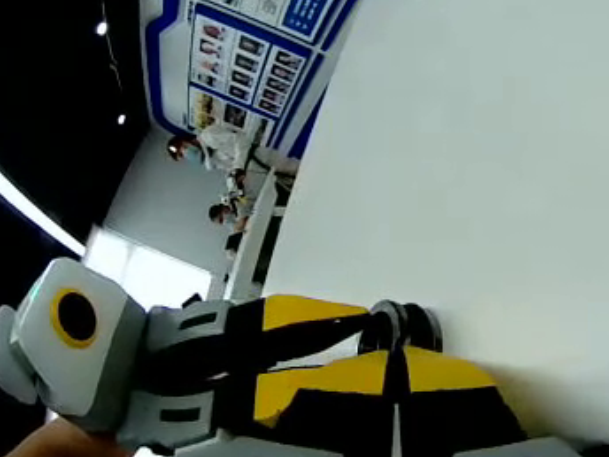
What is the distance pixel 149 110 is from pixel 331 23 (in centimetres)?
273.6

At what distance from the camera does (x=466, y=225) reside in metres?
0.142

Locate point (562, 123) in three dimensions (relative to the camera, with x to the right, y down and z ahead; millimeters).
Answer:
(85, -34, 100)

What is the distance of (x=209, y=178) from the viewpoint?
445.3cm

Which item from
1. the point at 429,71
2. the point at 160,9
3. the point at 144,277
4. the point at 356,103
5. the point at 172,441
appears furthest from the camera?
the point at 144,277

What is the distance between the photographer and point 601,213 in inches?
3.02

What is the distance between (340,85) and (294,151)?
142.62 inches

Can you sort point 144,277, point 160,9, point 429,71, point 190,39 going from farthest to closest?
point 144,277, point 190,39, point 160,9, point 429,71

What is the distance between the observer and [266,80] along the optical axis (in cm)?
323.0

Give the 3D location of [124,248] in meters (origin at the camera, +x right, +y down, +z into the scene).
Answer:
(-2.121, 0.296, 4.041)

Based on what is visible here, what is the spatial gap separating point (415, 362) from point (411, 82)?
0.236m

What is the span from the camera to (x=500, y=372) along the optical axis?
0.321 ft

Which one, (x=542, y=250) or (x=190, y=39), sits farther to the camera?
(x=190, y=39)

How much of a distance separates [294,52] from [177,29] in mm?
1110

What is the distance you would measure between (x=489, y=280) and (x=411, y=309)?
37 mm

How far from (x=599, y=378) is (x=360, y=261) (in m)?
0.191

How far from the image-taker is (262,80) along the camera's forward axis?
127.67 inches

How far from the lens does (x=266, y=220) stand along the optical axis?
2109mm

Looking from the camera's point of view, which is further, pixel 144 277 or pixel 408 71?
pixel 144 277

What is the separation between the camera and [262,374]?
14.3cm

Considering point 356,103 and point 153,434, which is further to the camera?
point 356,103

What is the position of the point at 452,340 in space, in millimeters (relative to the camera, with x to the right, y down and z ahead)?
(52, 43, 127)

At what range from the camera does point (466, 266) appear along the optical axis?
5.25 inches
